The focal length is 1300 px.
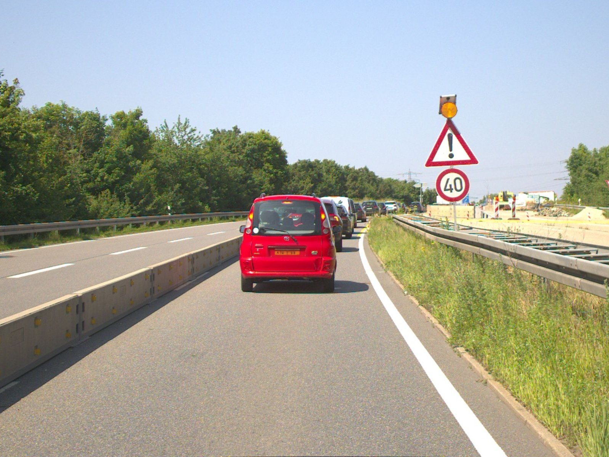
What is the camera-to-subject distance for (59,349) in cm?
1245

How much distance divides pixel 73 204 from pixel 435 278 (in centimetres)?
4173

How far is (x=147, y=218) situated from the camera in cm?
6803

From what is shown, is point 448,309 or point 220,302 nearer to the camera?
point 448,309

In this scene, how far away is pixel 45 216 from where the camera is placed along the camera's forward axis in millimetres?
52875

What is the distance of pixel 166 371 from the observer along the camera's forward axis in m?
12.0

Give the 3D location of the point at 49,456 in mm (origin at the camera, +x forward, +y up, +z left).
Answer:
(7933, -1370, 1548)

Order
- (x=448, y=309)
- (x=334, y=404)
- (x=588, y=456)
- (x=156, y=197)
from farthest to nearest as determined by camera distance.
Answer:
1. (x=156, y=197)
2. (x=448, y=309)
3. (x=334, y=404)
4. (x=588, y=456)

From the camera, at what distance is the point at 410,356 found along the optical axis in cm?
1318

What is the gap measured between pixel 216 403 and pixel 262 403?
37 centimetres

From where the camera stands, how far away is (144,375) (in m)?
11.6

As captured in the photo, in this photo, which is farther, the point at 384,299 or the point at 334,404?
the point at 384,299

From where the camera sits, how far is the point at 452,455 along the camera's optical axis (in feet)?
26.6

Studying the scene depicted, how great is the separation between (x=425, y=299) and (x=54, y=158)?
3893 cm

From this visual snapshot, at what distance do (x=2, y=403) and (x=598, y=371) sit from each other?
447cm

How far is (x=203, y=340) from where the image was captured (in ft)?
48.1

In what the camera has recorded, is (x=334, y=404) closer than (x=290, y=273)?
Yes

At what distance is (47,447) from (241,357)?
494 centimetres

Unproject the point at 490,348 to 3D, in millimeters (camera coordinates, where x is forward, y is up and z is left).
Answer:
(12481, -1140, -1785)

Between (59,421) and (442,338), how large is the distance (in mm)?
6562

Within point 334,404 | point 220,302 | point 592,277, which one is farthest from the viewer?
point 220,302

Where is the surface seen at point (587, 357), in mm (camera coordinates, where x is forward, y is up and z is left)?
(9774, -962, -2129)

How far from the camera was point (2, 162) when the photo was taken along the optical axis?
170 feet
